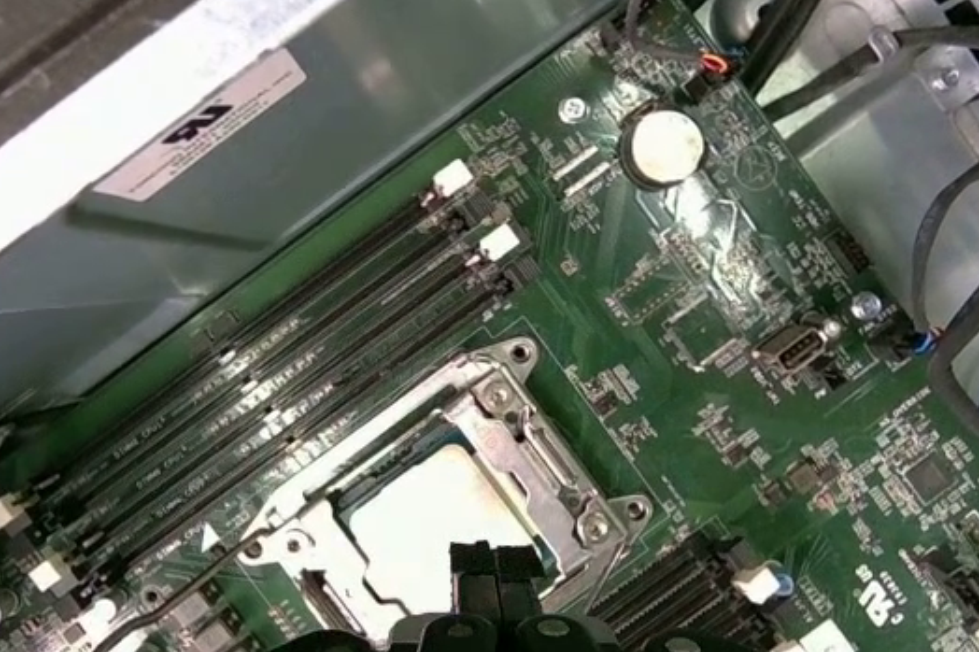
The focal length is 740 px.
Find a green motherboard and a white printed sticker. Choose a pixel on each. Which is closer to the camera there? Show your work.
Green motherboard: pixel (701, 335), depth ≈ 21.0 cm
White printed sticker: pixel (273, 77), depth ≈ 9.8 cm
Compare the depths: 9.8 < 21.0
Answer: white printed sticker
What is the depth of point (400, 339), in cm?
20.7
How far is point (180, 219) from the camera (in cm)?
12.7
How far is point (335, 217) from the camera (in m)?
0.206
